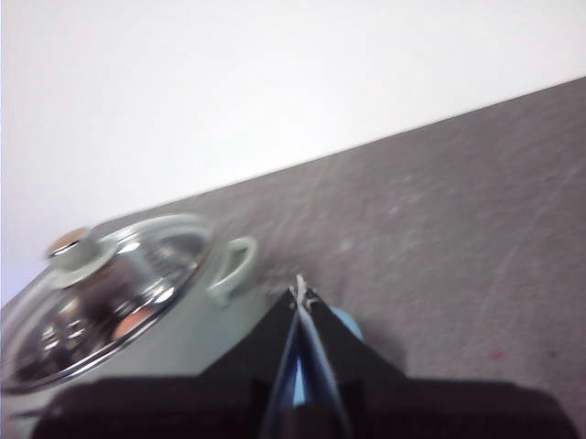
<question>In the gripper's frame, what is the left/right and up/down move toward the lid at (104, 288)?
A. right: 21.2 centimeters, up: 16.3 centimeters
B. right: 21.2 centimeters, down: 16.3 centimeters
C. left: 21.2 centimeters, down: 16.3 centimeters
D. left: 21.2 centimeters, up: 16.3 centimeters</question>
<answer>C. left: 21.2 centimeters, down: 16.3 centimeters</answer>
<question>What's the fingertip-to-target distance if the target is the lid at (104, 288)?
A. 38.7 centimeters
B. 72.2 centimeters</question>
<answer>A. 38.7 centimeters</answer>
